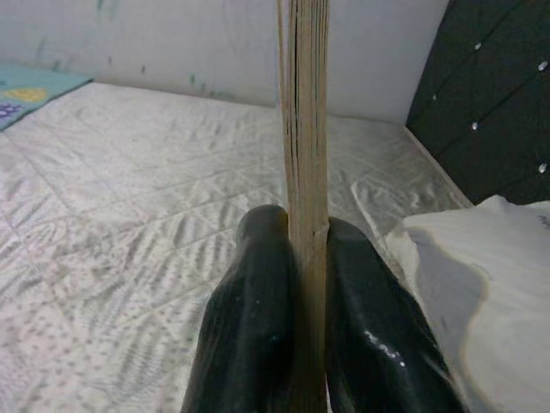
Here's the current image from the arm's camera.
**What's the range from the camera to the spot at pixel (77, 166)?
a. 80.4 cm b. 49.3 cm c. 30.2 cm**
a.

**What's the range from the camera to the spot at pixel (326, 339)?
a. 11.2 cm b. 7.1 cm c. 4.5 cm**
b.

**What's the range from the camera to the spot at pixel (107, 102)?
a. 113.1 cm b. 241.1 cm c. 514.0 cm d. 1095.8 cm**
a.

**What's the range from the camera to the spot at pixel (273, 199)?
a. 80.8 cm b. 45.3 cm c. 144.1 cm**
a.

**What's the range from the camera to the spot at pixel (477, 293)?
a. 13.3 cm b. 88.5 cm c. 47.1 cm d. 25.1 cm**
c.

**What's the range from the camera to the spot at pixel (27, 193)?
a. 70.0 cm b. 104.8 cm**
a.

